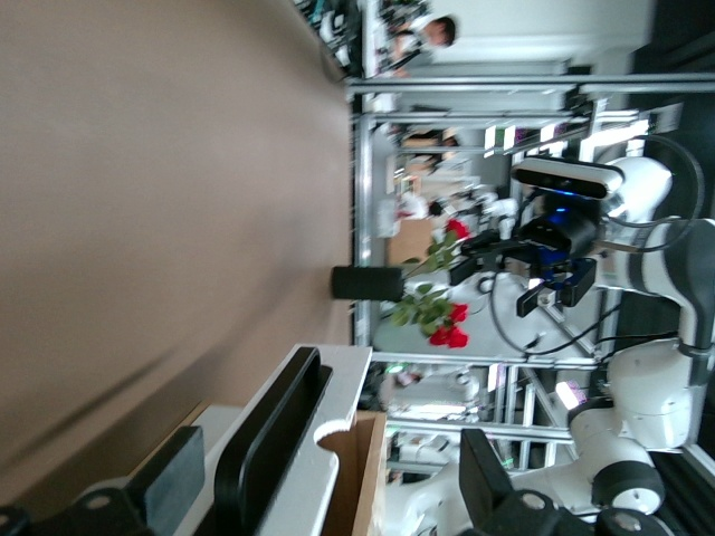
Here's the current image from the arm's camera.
Quick one: depth of the panel seen at (335, 414) (millimetres)? Leave out the unit.
Answer:
309
Quick one: depth of the point at (277, 191) (millimetres)? Leave out the unit.
Answer:
722
Quick one: depth of the point at (133, 499) (millimetres)? Leave out the unit.
Answer:
111
Quick one: depth of the point at (457, 500) (millimetres)? Leave out the unit.
Answer:
889
Quick one: depth of the point at (412, 501) (millimetres)? Leave out the unit.
Answer:
893
Quick one: depth of the point at (97, 390) (millimetres)? Leave out the unit.
Answer:
325
depth of the point at (29, 440)
Use millimetres. Leave out the unit.
Answer:
268
How far is the point at (127, 20) located from the panel seen at (335, 414) (millimetres)? Leave out the unit.
Answer:
347
